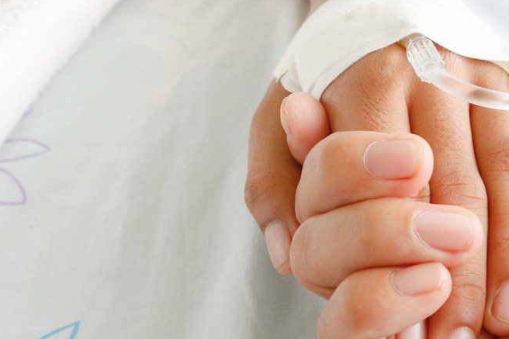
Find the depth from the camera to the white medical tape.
The camera is 10.8 inches from the white medical tape.
